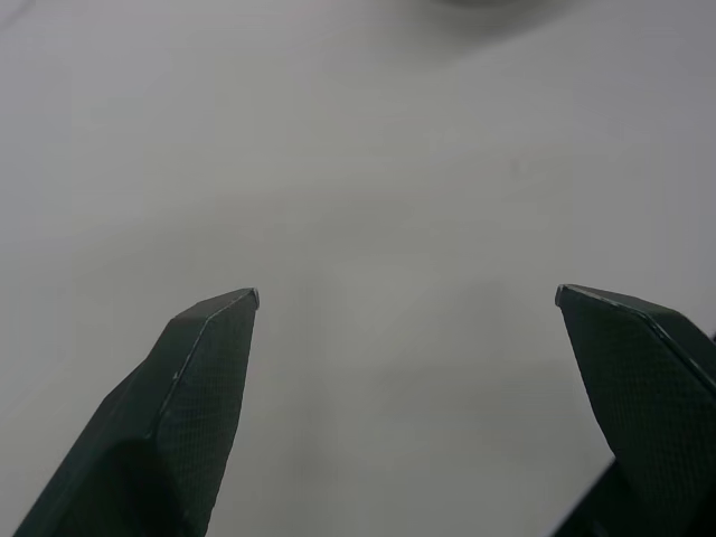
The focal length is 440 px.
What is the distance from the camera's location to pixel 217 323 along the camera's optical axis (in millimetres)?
76

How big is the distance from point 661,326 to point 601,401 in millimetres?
21

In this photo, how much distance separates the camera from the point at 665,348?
0.065 meters

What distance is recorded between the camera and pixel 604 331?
81 millimetres

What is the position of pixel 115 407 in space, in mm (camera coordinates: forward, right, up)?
(59, -32, -19)

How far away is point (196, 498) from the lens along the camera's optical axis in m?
0.065

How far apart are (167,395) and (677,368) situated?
7.2cm

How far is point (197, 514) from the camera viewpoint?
0.213 feet

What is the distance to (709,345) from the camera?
65 mm

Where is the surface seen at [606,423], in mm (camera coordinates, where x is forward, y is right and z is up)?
(80, 46, -28)

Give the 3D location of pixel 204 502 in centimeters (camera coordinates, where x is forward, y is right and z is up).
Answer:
(6.7, -2.3, -3.6)

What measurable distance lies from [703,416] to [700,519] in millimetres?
14

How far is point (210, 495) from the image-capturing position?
0.228ft

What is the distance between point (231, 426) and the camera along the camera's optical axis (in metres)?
0.079

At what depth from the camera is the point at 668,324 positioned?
68 millimetres
